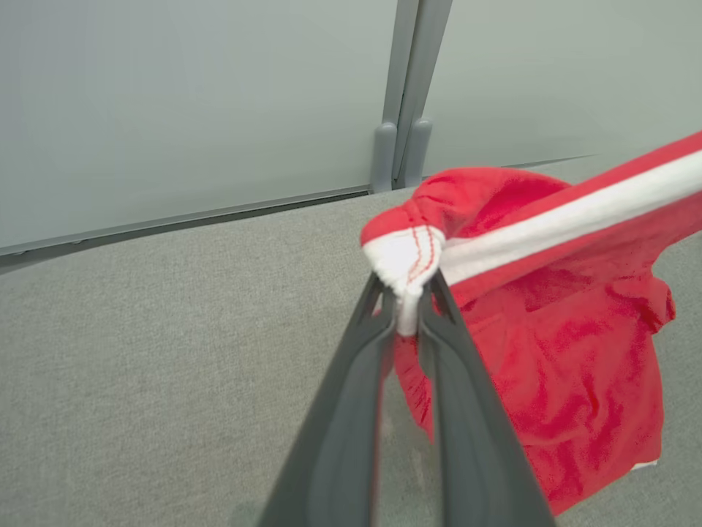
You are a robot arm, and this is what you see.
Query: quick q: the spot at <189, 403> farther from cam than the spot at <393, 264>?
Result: yes
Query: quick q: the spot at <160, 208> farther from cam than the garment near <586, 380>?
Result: yes
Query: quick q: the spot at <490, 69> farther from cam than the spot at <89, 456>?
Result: yes
